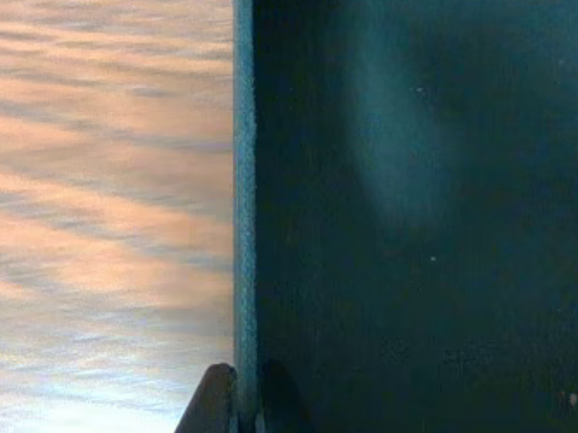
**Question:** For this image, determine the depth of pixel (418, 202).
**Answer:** Maybe 15.8 cm.

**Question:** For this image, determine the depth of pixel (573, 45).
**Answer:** Maybe 16.9 cm.

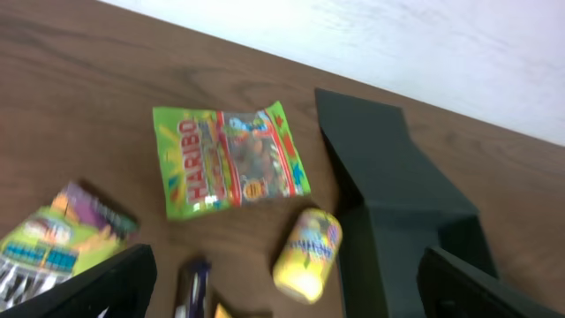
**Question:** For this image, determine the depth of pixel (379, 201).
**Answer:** Maybe 35.1 cm.

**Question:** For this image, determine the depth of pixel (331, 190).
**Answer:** Maybe 43.0 cm.

